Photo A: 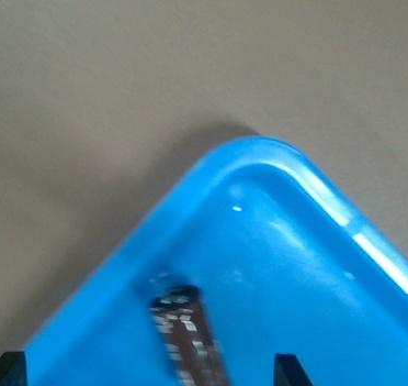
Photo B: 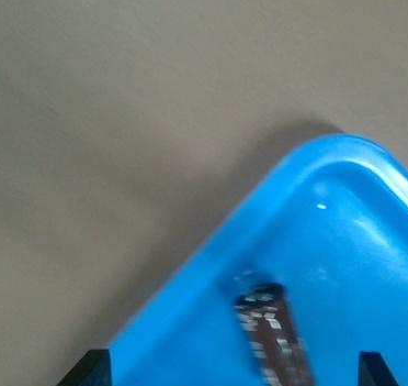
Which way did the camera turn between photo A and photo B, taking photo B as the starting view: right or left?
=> right
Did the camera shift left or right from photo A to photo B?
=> left
